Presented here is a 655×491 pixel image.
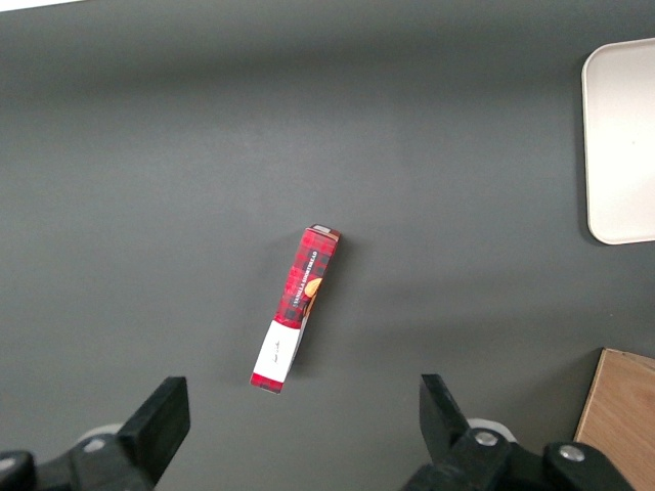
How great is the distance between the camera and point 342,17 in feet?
1.722

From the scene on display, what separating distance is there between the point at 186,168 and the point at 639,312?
669 mm

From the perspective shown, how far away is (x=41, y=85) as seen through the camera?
54.8 centimetres

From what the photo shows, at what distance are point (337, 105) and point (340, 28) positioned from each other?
0.101 meters

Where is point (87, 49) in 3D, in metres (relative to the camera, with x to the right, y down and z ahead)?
(-0.334, -0.277, 0.542)

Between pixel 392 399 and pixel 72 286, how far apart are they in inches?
19.65

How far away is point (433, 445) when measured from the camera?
12.0 cm

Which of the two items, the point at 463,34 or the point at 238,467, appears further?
the point at 238,467

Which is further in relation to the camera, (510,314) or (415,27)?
(510,314)

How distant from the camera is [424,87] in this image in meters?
0.530

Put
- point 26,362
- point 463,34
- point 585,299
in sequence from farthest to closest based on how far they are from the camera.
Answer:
point 26,362 > point 585,299 > point 463,34

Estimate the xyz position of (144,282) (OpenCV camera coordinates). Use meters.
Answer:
(-0.269, 0.046, 0.574)

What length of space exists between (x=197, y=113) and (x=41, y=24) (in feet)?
0.786

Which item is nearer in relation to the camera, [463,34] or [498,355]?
[463,34]

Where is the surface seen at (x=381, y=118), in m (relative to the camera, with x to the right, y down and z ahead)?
(0.069, -0.180, 0.537)

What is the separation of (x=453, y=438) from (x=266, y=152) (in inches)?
19.57

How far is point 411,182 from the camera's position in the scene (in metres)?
0.545

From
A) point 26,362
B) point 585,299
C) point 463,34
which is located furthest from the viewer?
point 26,362

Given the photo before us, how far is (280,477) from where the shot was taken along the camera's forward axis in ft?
1.982

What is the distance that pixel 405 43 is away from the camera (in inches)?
20.65

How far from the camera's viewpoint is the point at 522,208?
54.4 centimetres

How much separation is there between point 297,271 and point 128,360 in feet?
1.032

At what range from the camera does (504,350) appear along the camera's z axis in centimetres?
56.8
